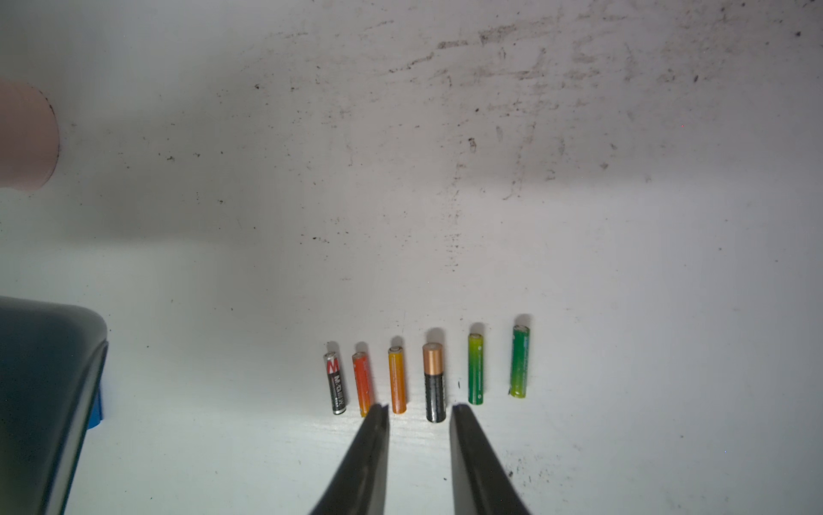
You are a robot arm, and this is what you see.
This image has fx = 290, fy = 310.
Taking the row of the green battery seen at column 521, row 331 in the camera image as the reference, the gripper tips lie below it.
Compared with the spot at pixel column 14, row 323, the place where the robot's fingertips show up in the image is lower.
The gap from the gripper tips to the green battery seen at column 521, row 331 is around 11.4 cm.
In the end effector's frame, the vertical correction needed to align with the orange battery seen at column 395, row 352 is 5.9 cm down.
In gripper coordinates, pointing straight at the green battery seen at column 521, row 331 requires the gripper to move down.
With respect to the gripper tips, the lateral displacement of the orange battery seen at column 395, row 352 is 1.2 cm left.
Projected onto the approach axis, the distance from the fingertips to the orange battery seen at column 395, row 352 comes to 9.1 cm.
